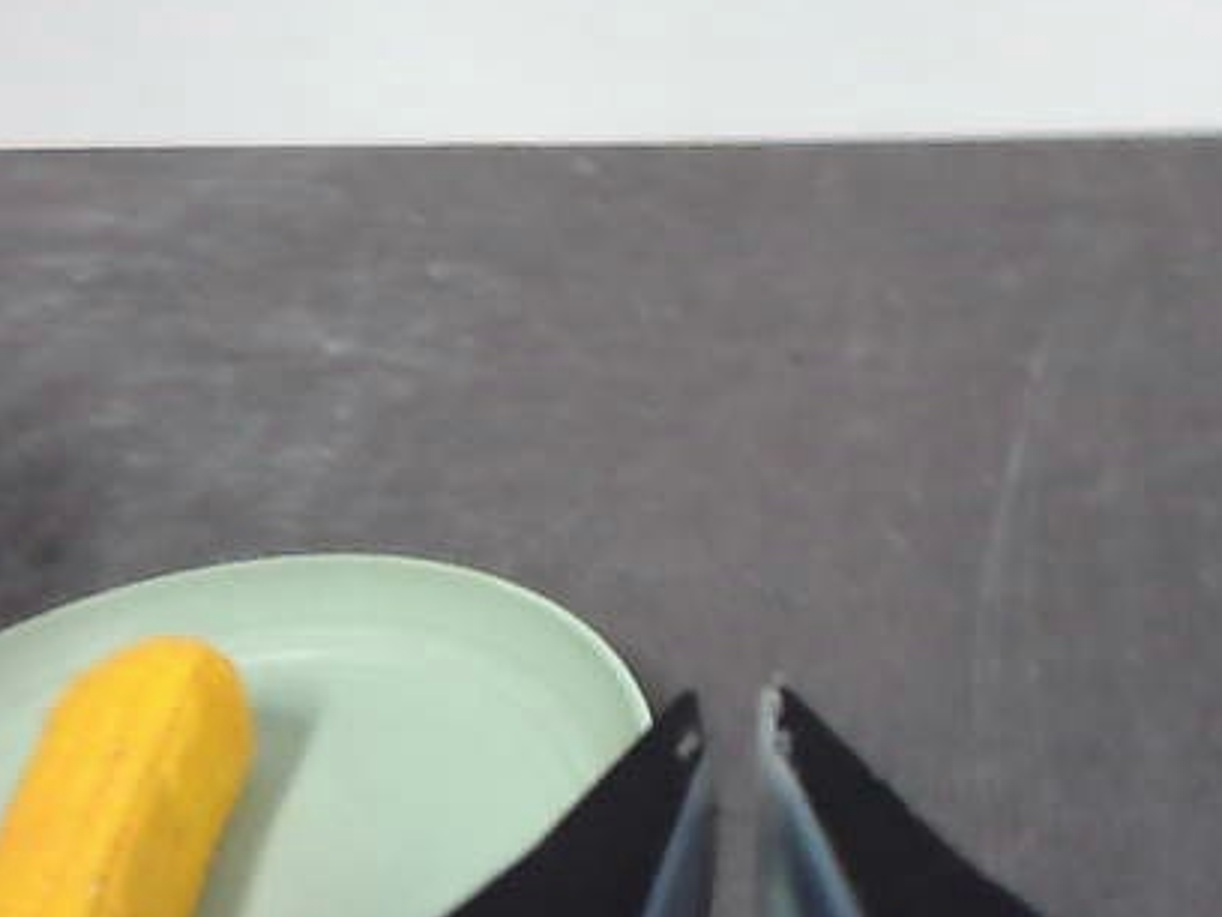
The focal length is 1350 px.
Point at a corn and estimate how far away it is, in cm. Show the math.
Position in the image: (145, 753)
Edge pixels: (9, 800), (205, 876)
Span in the image = √((205 − 9)² + (876 − 800)²) = 210 px
Actual span ≈ 4.2 cm
Distance = focal length × actual span / span in the image = 1350 × 4.2 / 210 = 27.0 cm
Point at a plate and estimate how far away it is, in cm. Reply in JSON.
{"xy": [435, 708], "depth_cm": 34.4}
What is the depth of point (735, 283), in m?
0.591
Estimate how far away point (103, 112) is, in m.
0.813
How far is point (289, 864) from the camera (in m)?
0.303
